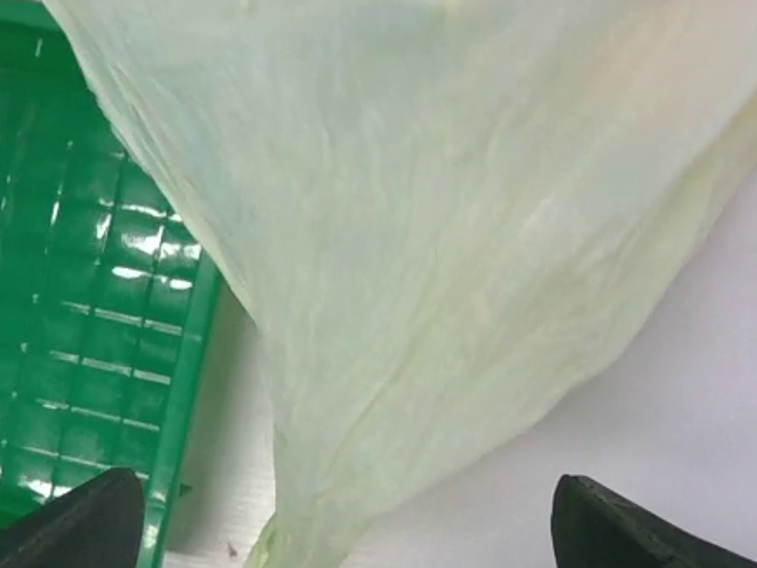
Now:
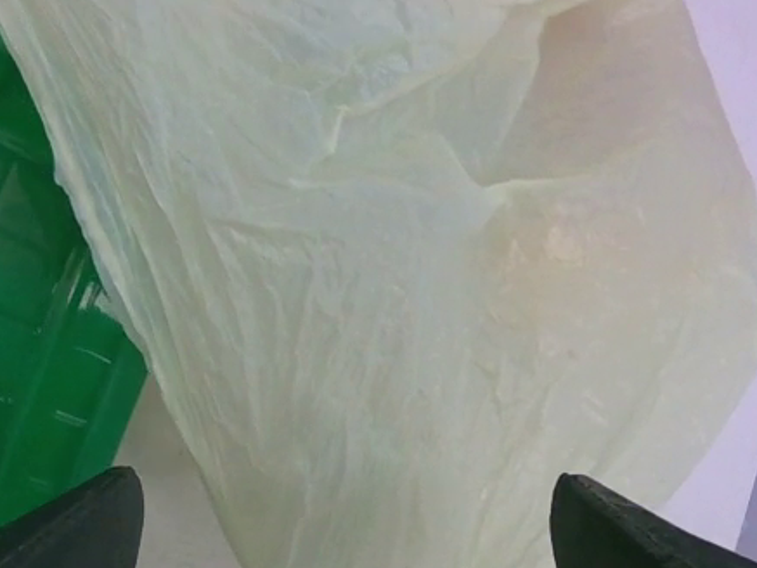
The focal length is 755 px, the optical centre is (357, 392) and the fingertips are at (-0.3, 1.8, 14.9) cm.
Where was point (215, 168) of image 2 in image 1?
[145, 34]
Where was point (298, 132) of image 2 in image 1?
out of view
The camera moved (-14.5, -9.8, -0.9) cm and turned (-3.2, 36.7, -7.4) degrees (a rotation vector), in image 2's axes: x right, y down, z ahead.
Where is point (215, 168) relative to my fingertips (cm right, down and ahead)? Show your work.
In image 1: (145, 34)
Lens distortion: small
With the camera's turn undone = (145, 34) rotated by (3.2, -36.7, 7.4) degrees = (-547, -319)
Disparity in x = -547 - 215 = -762 px
Pixels from centre = -547 - 357 = -904 px
Depth = (focal length * move right - pixels from centre * move ahead) / disparity = (755 * (-14.5) - (-904) * (-0.9)) / (-762) = (-10947.5 - 813.6) / (-762) = -11761.1 / (-762) = 15.4 cm
Right of the camera = (x - centre x) * depth / focal length = (215 - 357) * 15.4 / 755 = -2.9 cm
Down from the camera = (y - centre y) * depth / focal length = (168 - 392) * 15.4 / 755 = -4.6 cm
Offset = (right, down, depth) - fingertips = (-2.9, -4.6, 15.4) - (-0.3, 1.8, 14.9) = (-2.6, -6.4, 0.5) cm
Would closing now pinch that exact spot? no
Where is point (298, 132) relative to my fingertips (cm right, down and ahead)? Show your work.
In image 1: out of view, so can't triangulate
Depth ≈ 17.2 cm
Right of the camera = (x - centre x) * depth / focal length = (298 - 357) * 17.2 / 755 = -1.3 cm
Down from the camera = (y - centre y) * depth / focal length = (132 - 392) * 17.2 / 755 = -5.9 cm
Offset = (right, down, depth) - fingertips = (-1.3, -5.9, 17.2) - (-0.3, 1.8, 14.9) = (-1.0, -7.7, 2.3) cm
Would closing now pinch that exact spot? no
